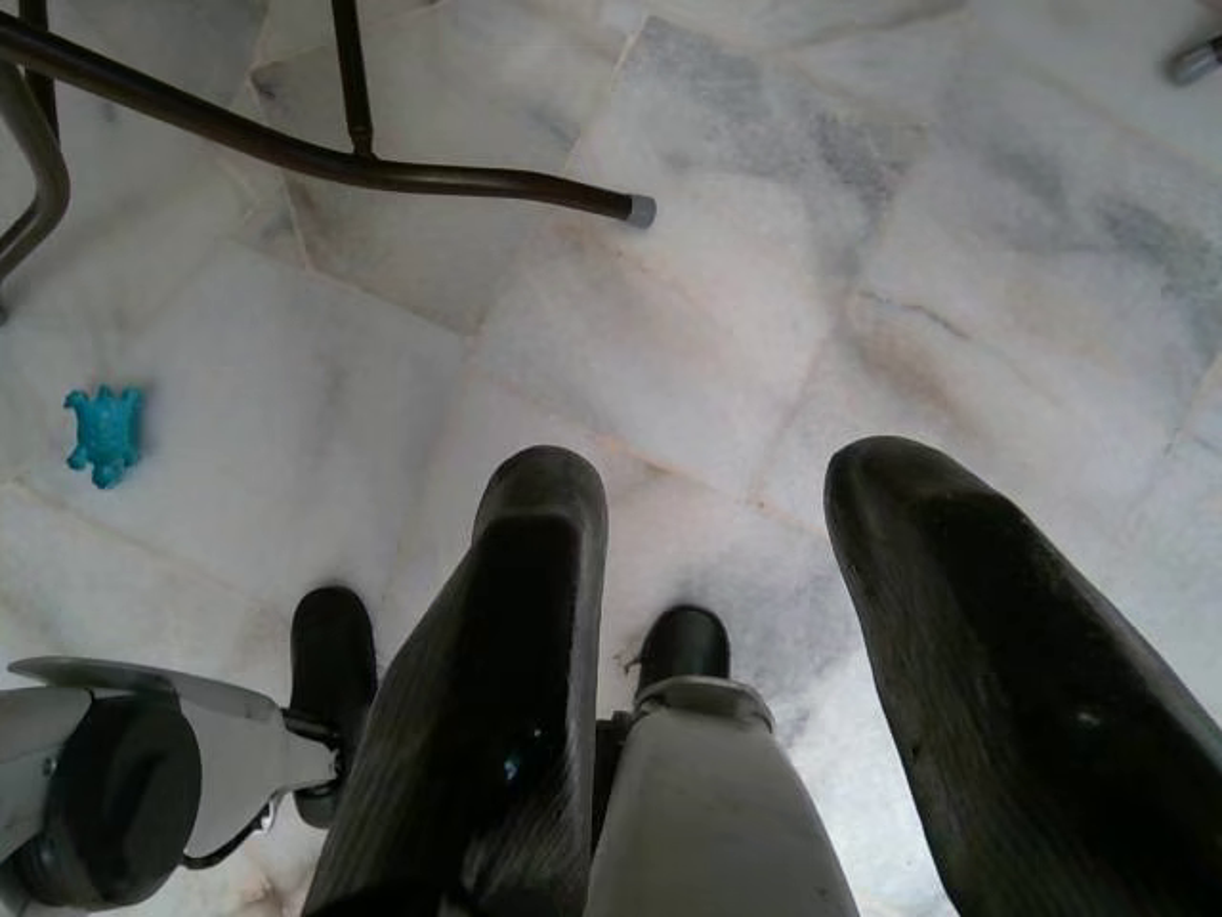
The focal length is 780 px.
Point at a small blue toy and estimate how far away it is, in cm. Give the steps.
Location: (102, 434)
Opposite edges: (105, 384), (105, 488)
Size in pixels = 488 - 384 = 104 px
Real size ≈ 8.9 cm
Distance from the camera = focal length · real size / size in pixels = 780 · 8.9 / 104 = 66.8 cm
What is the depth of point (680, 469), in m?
0.636
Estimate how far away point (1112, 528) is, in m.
0.615
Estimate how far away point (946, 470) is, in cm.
8.8
